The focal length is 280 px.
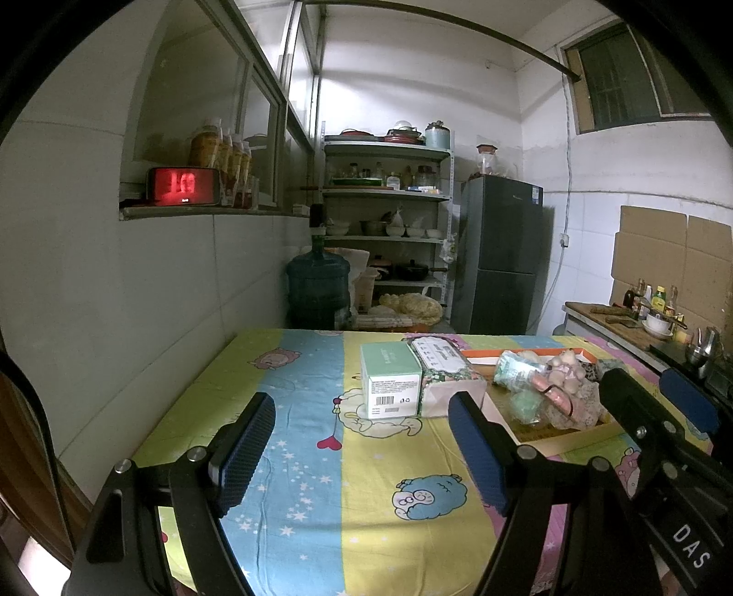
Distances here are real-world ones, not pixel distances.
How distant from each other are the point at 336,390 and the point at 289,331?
247 millimetres

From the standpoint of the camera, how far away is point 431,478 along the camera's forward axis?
0.246 metres

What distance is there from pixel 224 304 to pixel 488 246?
1.894 m

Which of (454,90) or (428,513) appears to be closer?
(428,513)

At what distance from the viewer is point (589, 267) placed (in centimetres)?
151.2

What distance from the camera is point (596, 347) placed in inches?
21.15

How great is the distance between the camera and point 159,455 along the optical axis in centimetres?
23.3

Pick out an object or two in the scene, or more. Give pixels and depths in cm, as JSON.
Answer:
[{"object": "floral tissue pack", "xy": [447, 376], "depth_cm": 32.6}, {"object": "cartoon-print tablecloth", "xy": [321, 482], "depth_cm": 24.1}]

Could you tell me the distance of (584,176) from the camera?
1.402 m

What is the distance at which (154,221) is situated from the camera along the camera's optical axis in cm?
28.5

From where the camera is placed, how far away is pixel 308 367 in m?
0.456

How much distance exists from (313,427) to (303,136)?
1981 mm

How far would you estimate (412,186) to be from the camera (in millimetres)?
2088

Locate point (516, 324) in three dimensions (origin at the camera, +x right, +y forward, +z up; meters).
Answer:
(1.318, 2.175, -0.041)

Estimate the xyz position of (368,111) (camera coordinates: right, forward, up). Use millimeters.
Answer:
(35, 2001, 1852)

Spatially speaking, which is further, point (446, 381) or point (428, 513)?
point (446, 381)

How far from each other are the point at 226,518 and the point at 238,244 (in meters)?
0.581

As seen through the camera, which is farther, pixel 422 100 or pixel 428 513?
pixel 422 100
